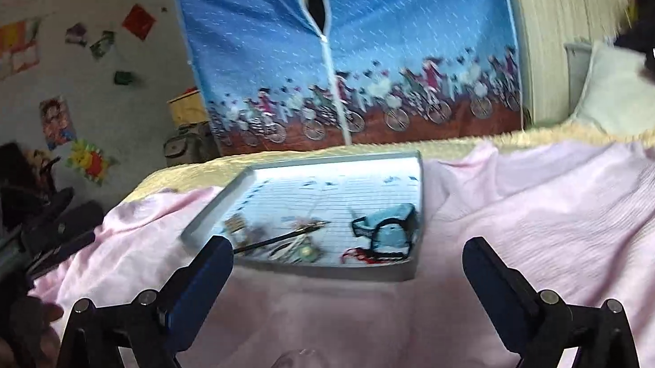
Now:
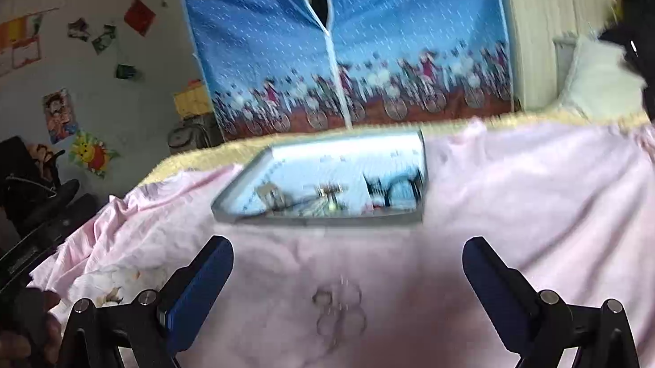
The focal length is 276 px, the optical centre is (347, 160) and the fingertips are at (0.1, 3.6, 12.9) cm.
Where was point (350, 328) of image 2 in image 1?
out of view
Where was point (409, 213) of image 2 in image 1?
[398, 264]
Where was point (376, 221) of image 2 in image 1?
[357, 273]
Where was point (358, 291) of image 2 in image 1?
out of view
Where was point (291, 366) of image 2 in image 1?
out of view
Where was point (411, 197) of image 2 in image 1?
[403, 243]
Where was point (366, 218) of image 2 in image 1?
[345, 269]
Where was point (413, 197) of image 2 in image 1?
[404, 243]
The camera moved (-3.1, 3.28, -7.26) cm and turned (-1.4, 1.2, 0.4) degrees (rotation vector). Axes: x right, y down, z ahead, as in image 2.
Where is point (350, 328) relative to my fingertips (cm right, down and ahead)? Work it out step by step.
Same point in image 1: out of view, so can't triangulate
Depth ≈ 21.0 cm
Right of the camera ≈ 0.2 cm
Down from the camera ≈ 14.8 cm
Offset = (right, down, depth) - fingertips = (0.2, 14.8, 21.0) - (0.1, 3.6, 12.9) = (0.1, 11.2, 8.1) cm
Would the fingertips close on that exact spot? no
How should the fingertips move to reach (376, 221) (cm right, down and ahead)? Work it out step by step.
Same point in image 1: (357, 273)
Lens distortion: too large to triangulate
Depth ≈ 33.9 cm
Right of the camera = (x - centre x) · depth / focal length = (376 - 347) · 33.9 / 276 = 3.6 cm
Down from the camera = (y - centre y) · depth / focal length = (221 - 160) · 33.9 / 276 = 7.5 cm
Offset = (right, down, depth) - fingertips = (3.6, 7.5, 33.9) - (0.1, 3.6, 12.9) = (3.5, 3.9, 21.0) cm
Would the fingertips close on that exact spot? no
